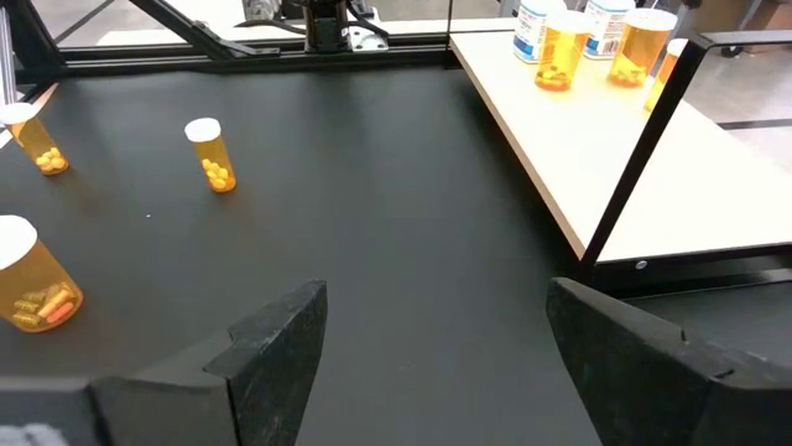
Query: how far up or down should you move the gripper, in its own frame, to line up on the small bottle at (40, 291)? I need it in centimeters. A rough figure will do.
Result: Down by 7 centimetres.
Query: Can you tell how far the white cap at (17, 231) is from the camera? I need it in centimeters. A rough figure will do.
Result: About 24 centimetres.
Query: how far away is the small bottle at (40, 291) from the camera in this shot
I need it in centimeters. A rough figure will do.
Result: About 25 centimetres.
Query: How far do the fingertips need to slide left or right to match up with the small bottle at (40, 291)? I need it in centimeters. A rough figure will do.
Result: Left by 23 centimetres.
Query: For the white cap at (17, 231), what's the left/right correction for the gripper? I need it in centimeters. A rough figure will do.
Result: Left by 24 centimetres.
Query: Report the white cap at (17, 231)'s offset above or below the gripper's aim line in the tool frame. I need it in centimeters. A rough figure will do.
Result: Down by 3 centimetres.
